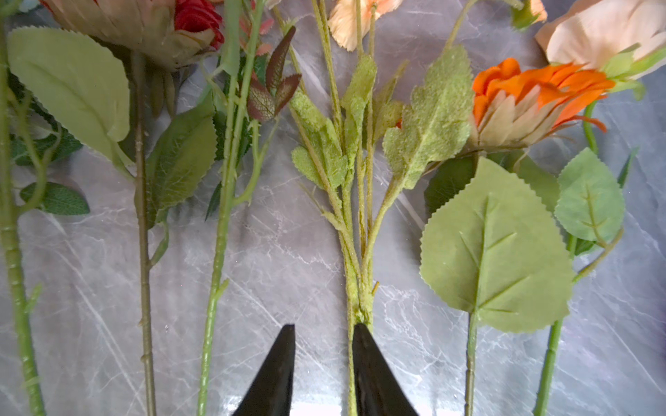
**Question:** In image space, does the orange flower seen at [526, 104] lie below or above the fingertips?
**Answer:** above

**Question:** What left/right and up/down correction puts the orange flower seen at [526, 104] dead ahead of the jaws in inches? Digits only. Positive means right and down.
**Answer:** 3.7, -3.1

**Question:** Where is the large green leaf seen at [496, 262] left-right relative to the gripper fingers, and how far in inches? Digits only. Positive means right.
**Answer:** 3.6

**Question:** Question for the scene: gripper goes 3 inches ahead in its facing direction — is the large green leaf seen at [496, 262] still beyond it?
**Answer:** no

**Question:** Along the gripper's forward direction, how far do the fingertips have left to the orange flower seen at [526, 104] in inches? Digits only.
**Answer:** 2.1

